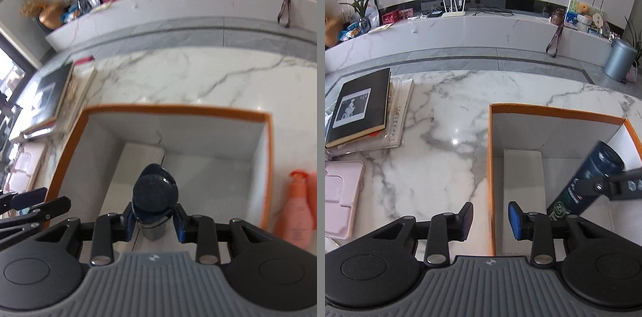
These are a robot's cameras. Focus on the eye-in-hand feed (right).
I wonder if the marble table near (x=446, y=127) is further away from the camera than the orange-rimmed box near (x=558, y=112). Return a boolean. true
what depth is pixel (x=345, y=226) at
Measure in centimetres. 20 cm
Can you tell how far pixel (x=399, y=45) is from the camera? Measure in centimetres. 130 cm
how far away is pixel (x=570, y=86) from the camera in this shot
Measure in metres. 0.43 m
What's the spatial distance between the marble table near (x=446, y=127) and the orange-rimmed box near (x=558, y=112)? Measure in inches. 8 in
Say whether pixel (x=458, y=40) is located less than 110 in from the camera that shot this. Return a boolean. true
